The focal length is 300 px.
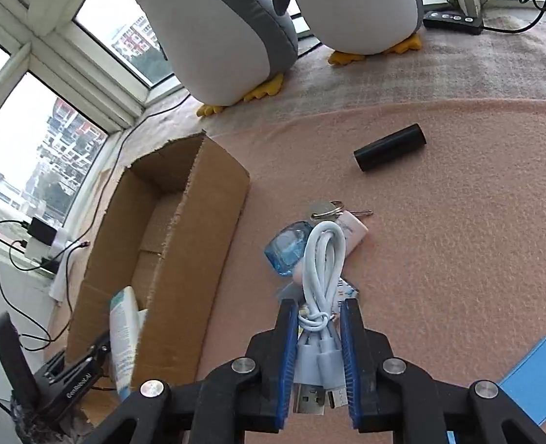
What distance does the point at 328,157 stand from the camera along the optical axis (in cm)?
23.8

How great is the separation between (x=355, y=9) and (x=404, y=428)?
0.30 m

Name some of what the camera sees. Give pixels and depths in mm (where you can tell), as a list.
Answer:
- box (200,232): 223 mm
- partly hidden patterned case (348,289): 168 mm
- pink tube (356,230): 175 mm
- black cylinder (390,148): 192 mm
- small blue bottle (285,252): 203 mm
- bundled white USB cable (324,261)

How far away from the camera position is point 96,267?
0.30 m

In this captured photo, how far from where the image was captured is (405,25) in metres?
0.22

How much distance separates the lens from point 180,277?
8.09 inches

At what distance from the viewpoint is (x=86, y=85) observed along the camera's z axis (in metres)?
0.55

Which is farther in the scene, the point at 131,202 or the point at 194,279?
the point at 131,202

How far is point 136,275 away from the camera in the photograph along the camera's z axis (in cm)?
32.8

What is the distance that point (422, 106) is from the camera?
0.20m

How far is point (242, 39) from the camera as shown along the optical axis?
0.29 meters

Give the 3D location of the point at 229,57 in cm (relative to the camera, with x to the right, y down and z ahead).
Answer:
(-5.7, -19.0, 31.2)

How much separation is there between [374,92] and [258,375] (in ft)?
0.83

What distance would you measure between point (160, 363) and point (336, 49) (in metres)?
0.33

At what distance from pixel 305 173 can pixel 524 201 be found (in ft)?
0.55

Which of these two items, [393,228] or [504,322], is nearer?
[504,322]

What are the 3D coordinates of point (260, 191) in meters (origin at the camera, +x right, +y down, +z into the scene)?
(-0.012, -0.027, 0.266)
